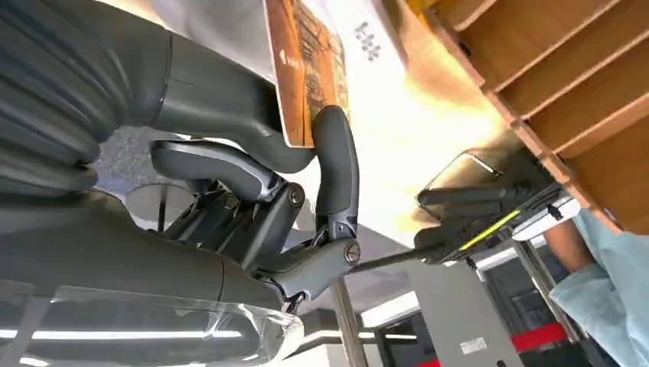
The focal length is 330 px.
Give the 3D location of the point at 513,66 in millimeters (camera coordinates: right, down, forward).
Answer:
(81, -51, 141)

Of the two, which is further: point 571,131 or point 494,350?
point 494,350

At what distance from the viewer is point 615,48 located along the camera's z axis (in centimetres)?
13.3

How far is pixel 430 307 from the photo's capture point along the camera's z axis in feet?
3.482

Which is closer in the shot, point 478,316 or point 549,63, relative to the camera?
point 549,63

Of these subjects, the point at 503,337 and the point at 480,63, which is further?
the point at 503,337

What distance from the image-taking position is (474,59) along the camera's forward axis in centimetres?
15.5

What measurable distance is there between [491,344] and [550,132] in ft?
3.131

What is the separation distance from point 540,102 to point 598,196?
104 mm

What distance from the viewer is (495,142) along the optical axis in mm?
303

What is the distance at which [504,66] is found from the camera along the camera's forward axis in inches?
5.67

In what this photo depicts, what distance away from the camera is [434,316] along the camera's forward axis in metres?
1.039

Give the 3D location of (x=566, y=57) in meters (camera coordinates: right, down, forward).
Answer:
(0.107, -0.057, 0.146)

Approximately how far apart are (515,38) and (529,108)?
0.102ft

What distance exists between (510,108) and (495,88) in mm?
15

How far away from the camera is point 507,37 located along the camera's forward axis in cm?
14.6

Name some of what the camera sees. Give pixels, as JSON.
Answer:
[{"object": "card", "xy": [306, 65]}]

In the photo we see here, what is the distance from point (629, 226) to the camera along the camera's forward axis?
19.1 centimetres
